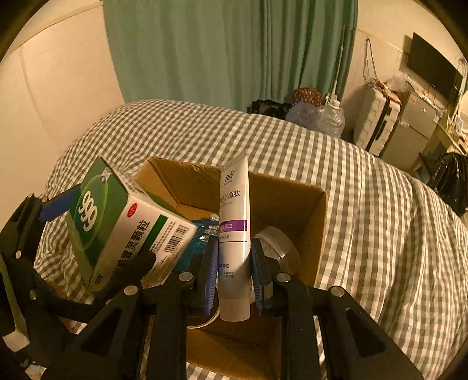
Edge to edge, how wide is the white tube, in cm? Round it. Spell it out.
two centimetres

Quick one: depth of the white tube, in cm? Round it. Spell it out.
eleven centimetres

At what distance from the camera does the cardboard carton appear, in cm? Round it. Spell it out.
fifteen centimetres

